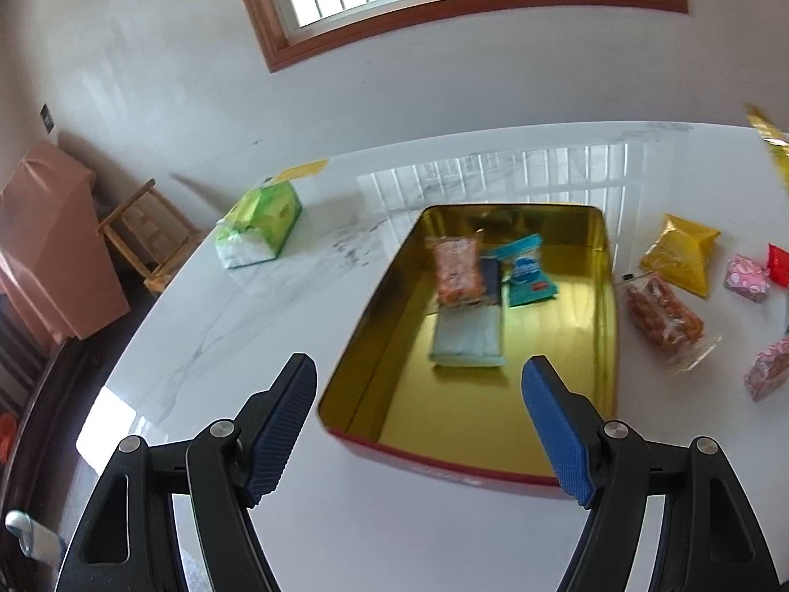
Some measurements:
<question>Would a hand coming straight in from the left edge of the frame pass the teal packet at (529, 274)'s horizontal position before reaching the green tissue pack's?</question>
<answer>no</answer>
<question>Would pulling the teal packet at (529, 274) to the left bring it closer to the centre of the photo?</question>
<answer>yes</answer>
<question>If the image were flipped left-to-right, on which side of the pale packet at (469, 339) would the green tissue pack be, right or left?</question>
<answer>right</answer>
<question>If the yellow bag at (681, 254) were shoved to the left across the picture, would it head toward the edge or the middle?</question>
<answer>the middle</answer>
